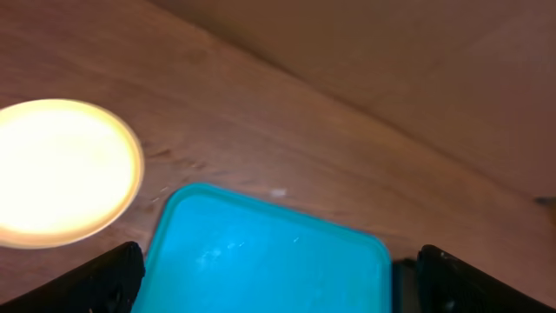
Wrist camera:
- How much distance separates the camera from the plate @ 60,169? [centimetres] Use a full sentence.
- Measured from the camera, the plate @ 60,169 is 35.8 cm away.
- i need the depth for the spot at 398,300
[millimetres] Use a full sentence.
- The estimated depth of the spot at 398,300 from the camera is 501 mm.
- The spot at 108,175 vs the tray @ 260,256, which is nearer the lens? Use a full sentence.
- Between the spot at 108,175 and the tray @ 260,256, the one more in the foreground is the spot at 108,175.
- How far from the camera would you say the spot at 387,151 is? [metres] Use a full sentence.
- The estimated depth of the spot at 387,151 from the camera is 0.650 m.
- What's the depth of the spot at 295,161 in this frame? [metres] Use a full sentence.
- The z-distance from the camera to the spot at 295,161 is 0.529 m.
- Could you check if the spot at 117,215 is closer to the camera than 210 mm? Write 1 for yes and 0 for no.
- 0
